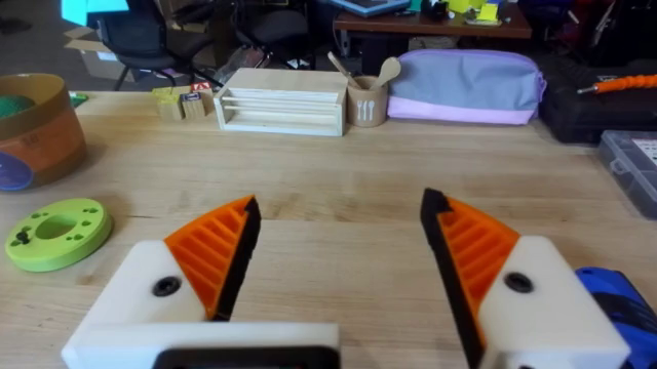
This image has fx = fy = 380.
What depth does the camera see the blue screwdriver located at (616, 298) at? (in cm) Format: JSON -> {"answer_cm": 30.0}
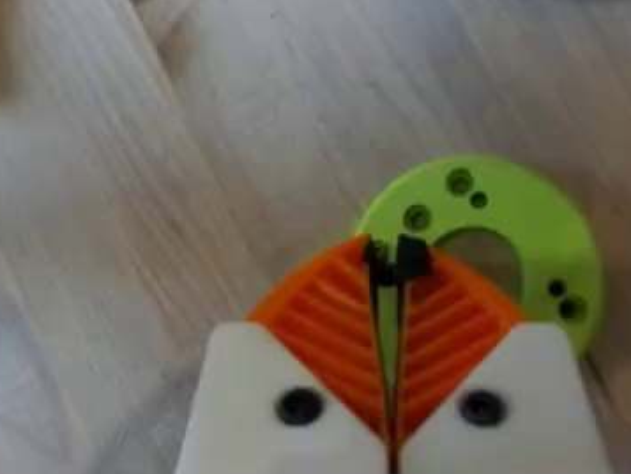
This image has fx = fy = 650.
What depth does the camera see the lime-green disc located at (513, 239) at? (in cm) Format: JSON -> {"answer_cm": 22.4}
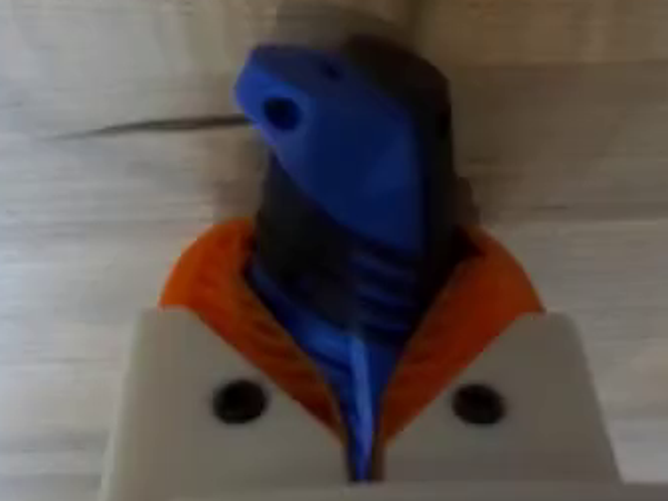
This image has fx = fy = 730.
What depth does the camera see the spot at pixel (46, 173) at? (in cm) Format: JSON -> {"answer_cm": 19.4}
